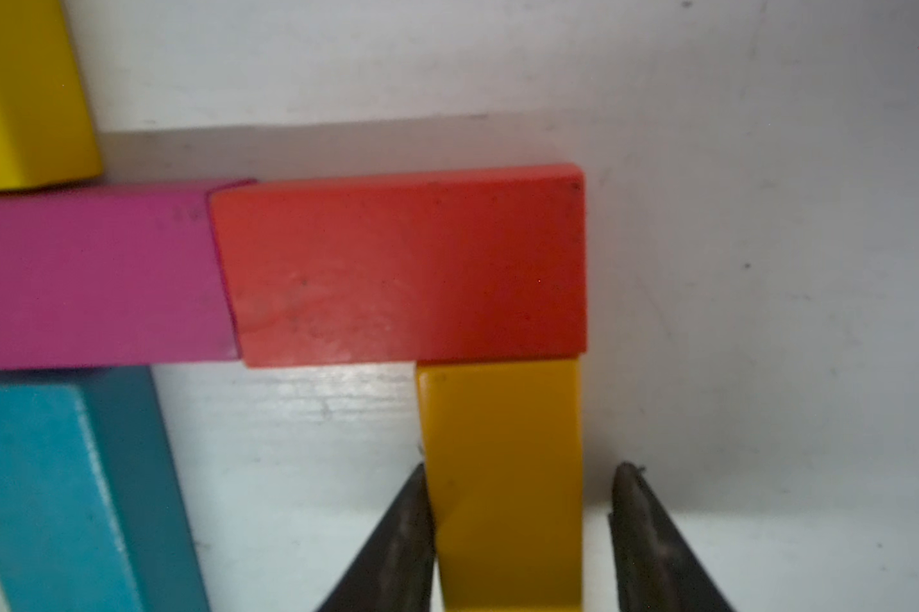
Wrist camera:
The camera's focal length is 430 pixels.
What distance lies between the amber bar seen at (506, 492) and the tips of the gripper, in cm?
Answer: 1.6 cm.
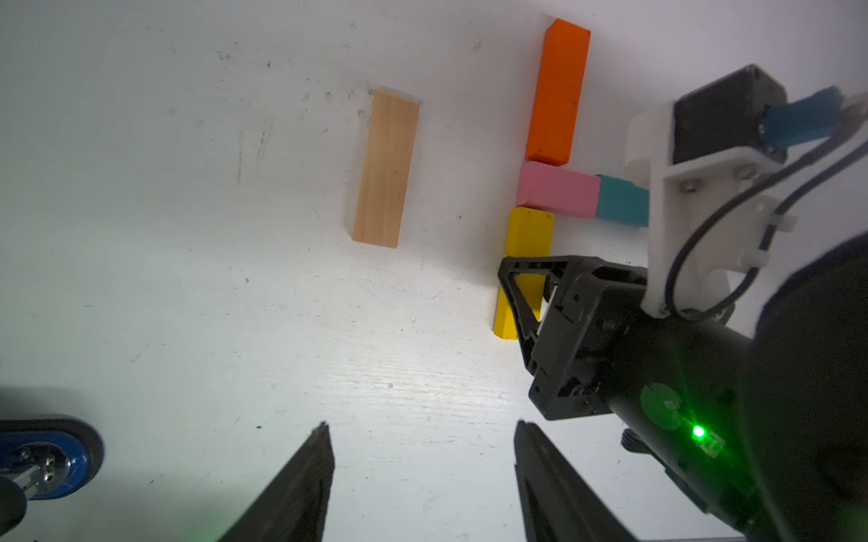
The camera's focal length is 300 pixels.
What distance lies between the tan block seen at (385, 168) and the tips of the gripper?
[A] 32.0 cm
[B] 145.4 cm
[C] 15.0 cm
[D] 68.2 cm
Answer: [C]
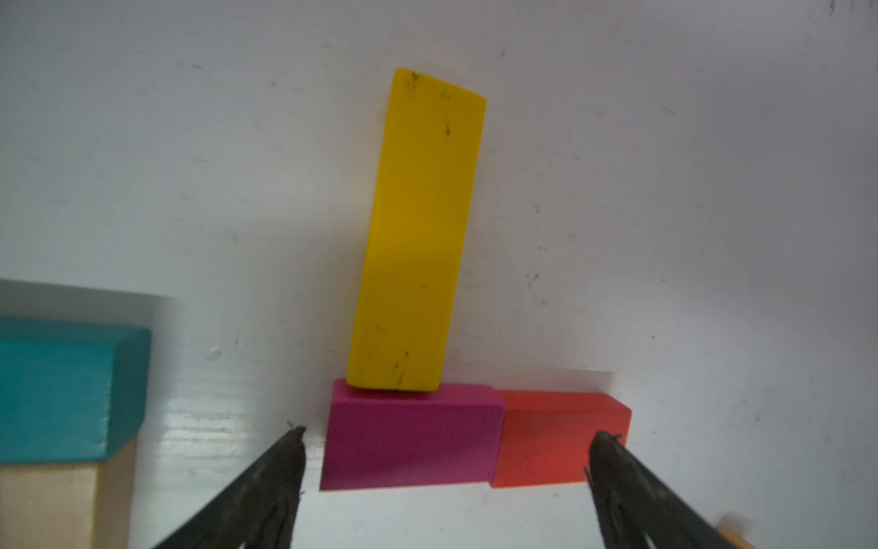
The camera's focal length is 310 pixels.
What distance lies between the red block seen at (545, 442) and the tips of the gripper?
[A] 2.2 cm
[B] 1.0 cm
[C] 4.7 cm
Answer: [C]
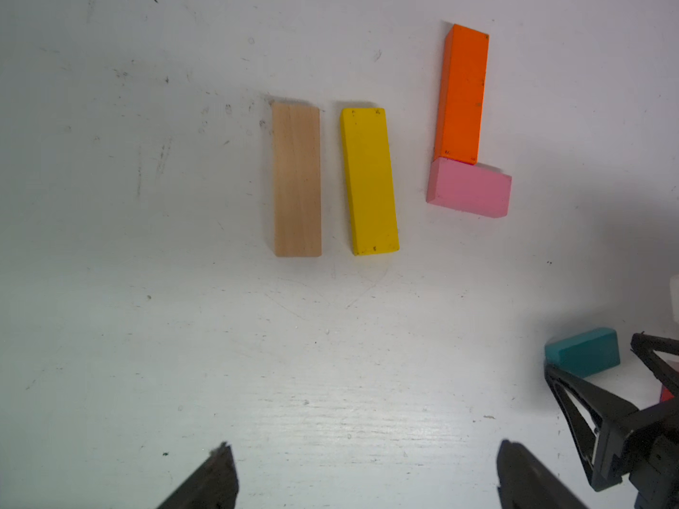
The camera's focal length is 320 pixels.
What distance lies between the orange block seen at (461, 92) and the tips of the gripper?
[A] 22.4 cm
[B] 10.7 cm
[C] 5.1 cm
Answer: [A]
